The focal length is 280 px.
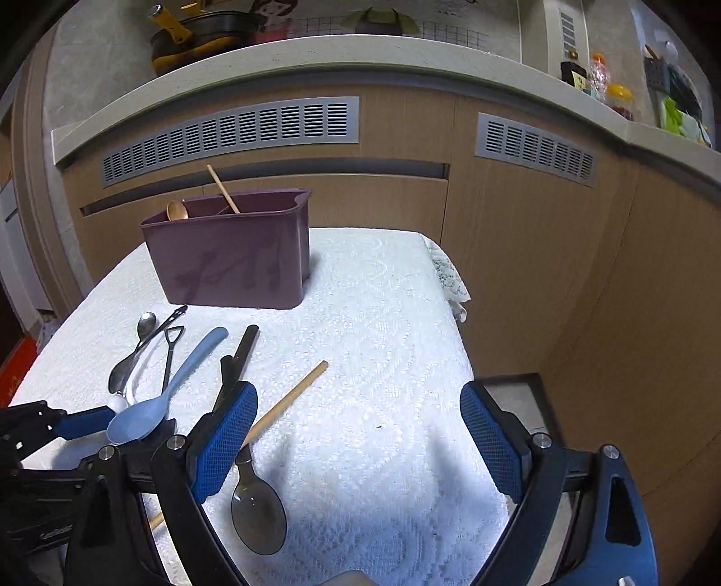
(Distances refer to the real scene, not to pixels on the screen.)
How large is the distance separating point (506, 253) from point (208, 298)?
0.514 m

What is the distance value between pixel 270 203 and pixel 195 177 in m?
0.278

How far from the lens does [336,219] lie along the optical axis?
46.6 cm

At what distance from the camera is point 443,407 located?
19.1cm

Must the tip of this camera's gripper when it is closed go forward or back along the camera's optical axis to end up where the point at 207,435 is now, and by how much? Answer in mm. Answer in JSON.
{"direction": "back", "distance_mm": 60}

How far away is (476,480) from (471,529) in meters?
0.035

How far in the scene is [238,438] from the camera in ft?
0.277

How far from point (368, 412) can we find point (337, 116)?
16.19 inches

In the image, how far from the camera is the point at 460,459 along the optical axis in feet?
0.511

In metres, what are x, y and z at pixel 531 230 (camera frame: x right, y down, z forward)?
(0.340, -0.148, 0.454)

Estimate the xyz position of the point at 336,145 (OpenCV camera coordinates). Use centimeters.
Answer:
(-3.5, -25.5, 38.8)

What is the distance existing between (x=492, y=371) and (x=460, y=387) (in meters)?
0.594

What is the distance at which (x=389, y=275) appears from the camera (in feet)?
1.109

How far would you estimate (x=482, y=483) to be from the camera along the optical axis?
140mm

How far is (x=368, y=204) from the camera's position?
44.9 cm

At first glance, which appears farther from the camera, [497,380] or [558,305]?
[497,380]

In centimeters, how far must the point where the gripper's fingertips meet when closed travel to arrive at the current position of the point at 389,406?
7.6

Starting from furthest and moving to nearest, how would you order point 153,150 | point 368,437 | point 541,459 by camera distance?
point 153,150
point 368,437
point 541,459

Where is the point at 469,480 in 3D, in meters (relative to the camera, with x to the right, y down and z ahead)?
(0.072, 0.113, 0.143)

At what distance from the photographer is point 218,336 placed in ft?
0.791

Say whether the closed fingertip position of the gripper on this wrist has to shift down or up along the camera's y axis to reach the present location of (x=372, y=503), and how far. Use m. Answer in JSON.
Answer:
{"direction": "down", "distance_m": 0.081}

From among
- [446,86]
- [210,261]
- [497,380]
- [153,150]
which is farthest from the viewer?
[497,380]

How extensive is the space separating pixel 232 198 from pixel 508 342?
0.675m

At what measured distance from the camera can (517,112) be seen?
32.6cm

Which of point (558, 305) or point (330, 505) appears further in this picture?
point (558, 305)

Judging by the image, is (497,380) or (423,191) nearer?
(423,191)

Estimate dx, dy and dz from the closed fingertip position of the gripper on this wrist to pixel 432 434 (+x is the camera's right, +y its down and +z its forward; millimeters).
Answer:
(50, 53, 43)
